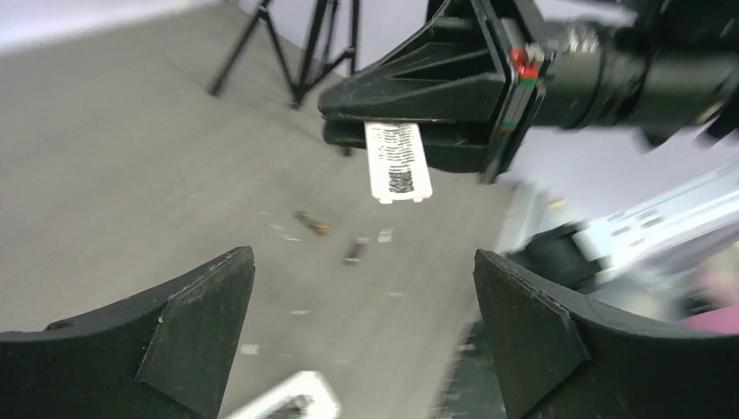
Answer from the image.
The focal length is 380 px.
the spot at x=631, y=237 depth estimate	15.3 inches
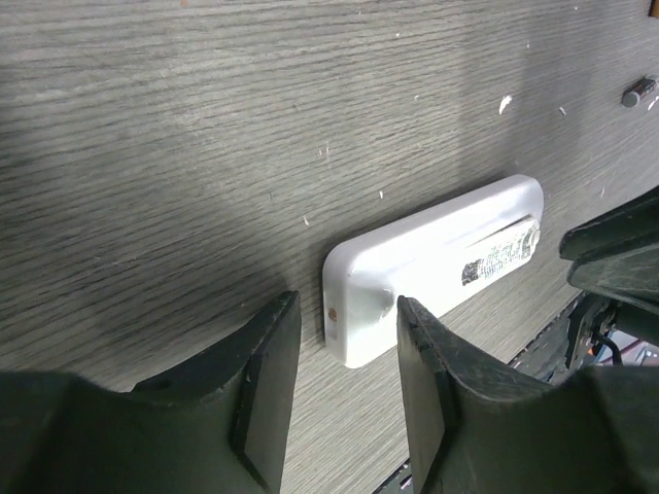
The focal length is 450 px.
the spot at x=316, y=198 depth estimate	5.7 inches
